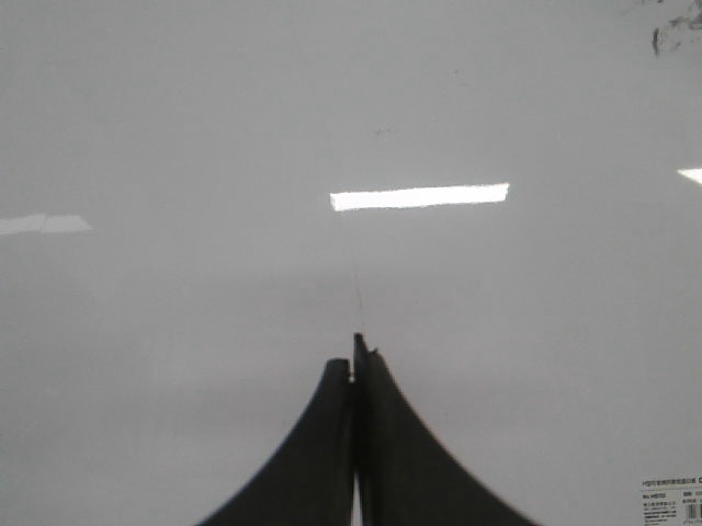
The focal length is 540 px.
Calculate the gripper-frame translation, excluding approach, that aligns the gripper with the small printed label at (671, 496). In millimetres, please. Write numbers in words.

right: one hundred eighty-four millimetres, down: one hundred seventy-three millimetres

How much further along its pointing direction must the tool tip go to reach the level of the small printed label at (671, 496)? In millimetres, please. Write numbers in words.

one hundred forty-eight millimetres

